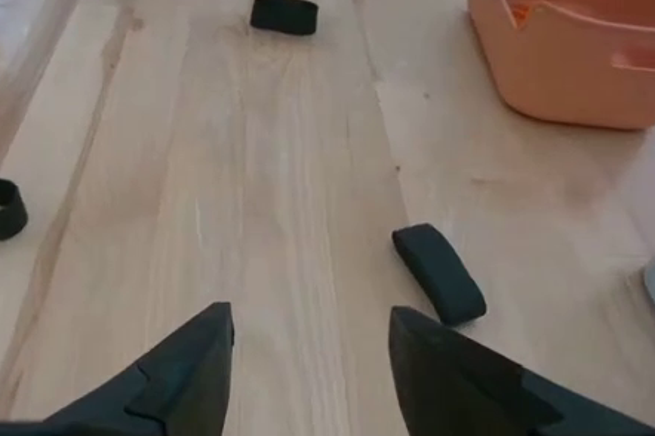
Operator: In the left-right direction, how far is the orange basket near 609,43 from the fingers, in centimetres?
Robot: right 18.6 centimeters
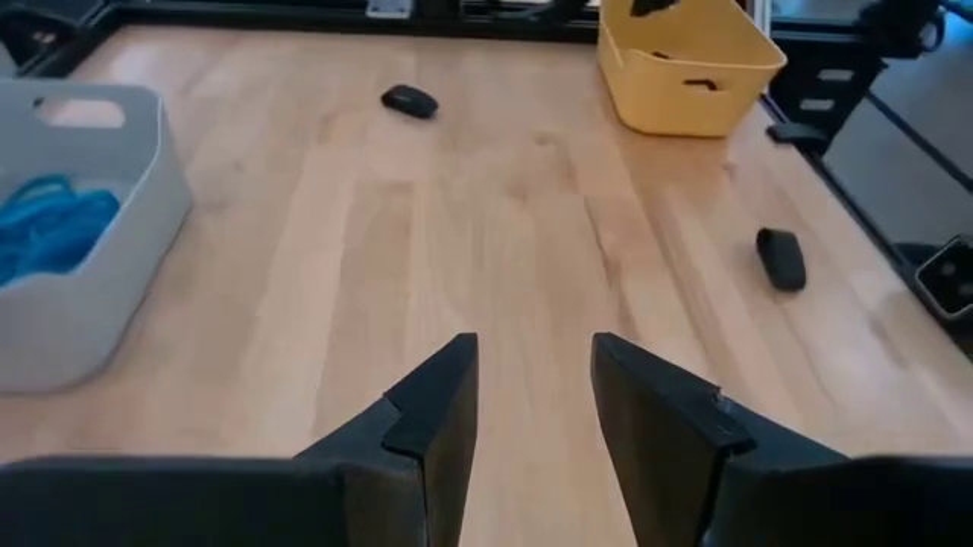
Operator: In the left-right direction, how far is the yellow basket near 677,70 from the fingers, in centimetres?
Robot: right 14.9 centimeters
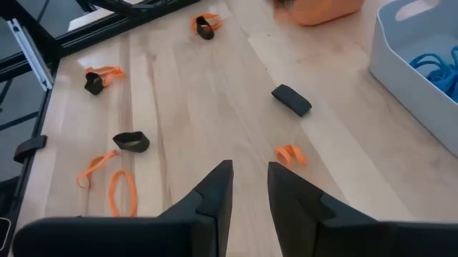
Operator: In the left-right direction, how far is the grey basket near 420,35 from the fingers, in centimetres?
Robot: right 24.9 centimeters
